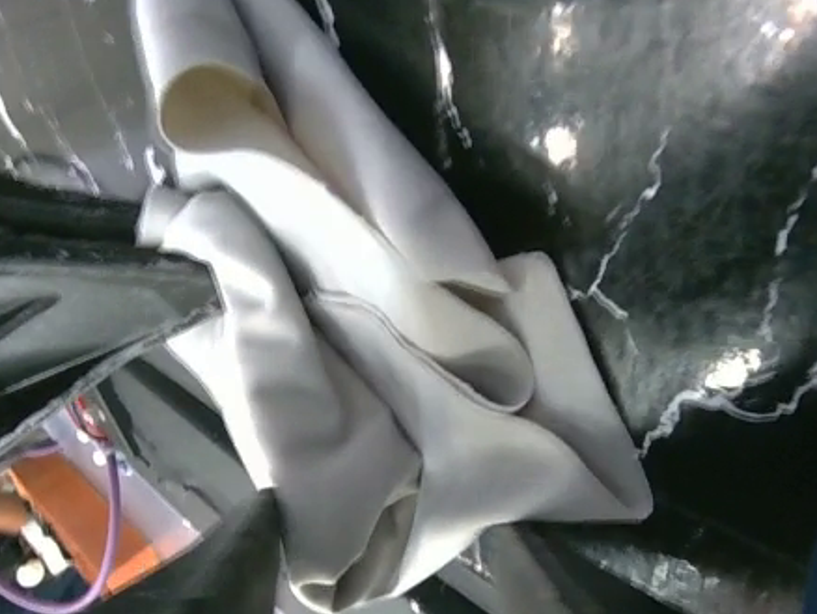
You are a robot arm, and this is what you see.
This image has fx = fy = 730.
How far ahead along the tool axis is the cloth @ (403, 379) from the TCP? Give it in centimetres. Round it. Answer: 1
